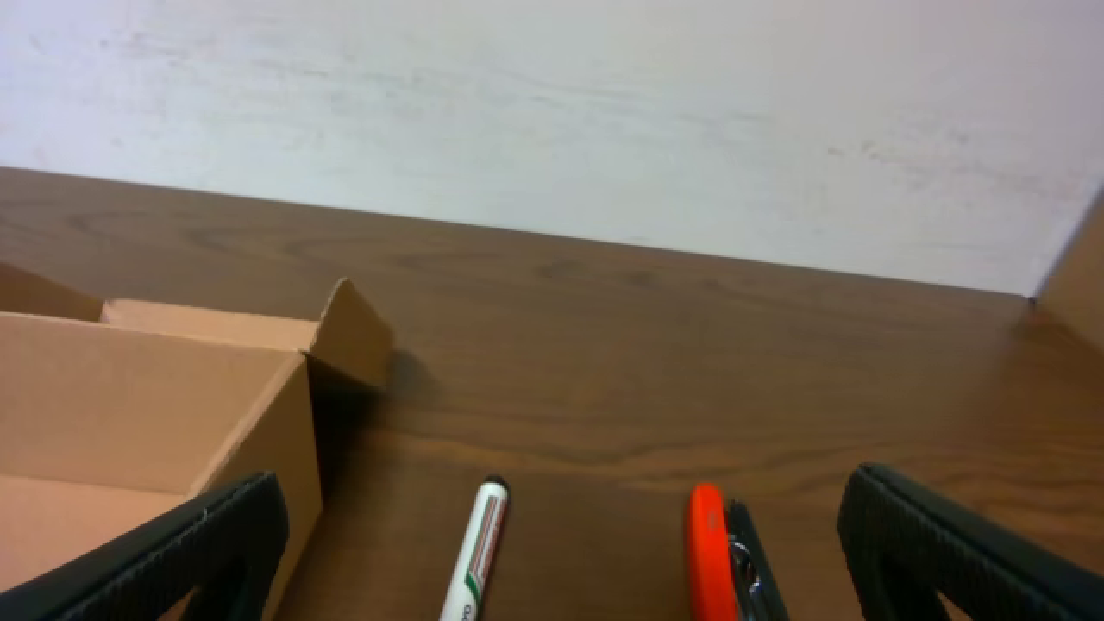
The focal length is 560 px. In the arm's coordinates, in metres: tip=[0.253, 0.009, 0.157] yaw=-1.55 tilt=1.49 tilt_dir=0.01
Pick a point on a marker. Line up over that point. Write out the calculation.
Marker: pixel (492, 497)
Where the gripper would land: below the picture
Error right in the picture ≈ -0.014 m
Error up in the picture ≈ 0.140 m
Picture right, in the arm's axes = (cos(yaw), sin(yaw)) = (cos(-1.55), sin(-1.55)) = (0.021, -1.000)
Picture up, in the arm's axes = (-sin(yaw), cos(yaw)) = (1.000, 0.021)
Move = error right × picture right + error up × picture up = -0.014 × (0.021, -1.000) + 0.140 × (1.000, 0.021) = (0.140, 0.017) m
Goal = tip + move = (0.253, 0.009) + (0.140, 0.017) = (0.393, 0.026) m
Length of the move = √(0.140² + 0.017²) = 0.141 m
Lined up before moving (within 0.02 m)? 0.141 ≥ 0.02, so no
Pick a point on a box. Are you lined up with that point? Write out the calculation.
Box: pixel (156, 390)
Where the gripper would land: below the picture
Error right in the picture ≈ -0.169 m
Error up in the picture ≈ 0.134 m
Picture right, in the arm's axes = (cos(yaw), sin(yaw)) = (cos(-1.55), sin(-1.55)) = (0.021, -1.000)
Picture up, in the arm's axes = (-sin(yaw), cos(yaw)) = (1.000, 0.021)
Move = error right × picture right + error up × picture up = -0.169 × (0.021, -1.000) + 0.134 × (1.000, 0.021) = (0.130, 0.172) m
Goal = tip + move = (0.253, 0.009) + (0.130, 0.172) = (0.383, 0.181) m
Length of the move = √(0.130² + 0.172²) = 0.216 m
Lined up (within 0.02 m)? 0.216 ≥ 0.02, so no
